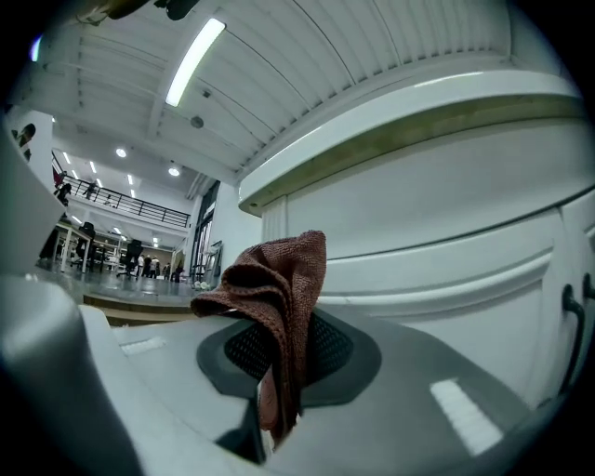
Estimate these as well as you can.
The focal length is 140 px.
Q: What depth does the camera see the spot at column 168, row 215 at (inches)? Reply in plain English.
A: The spot at column 168, row 215 lies at roughly 195.9 in from the camera.
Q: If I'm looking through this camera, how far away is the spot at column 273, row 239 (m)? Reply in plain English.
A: From the viewpoint of this photo, the spot at column 273, row 239 is 0.180 m away.
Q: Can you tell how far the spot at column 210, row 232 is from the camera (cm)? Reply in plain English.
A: The spot at column 210, row 232 lies at roughly 344.7 cm from the camera.
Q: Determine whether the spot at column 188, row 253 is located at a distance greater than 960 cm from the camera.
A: No
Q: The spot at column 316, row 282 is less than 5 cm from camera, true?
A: No
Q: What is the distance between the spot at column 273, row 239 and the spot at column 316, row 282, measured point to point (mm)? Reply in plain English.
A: A straight line from the spot at column 273, row 239 to the spot at column 316, row 282 would be 102 mm long.
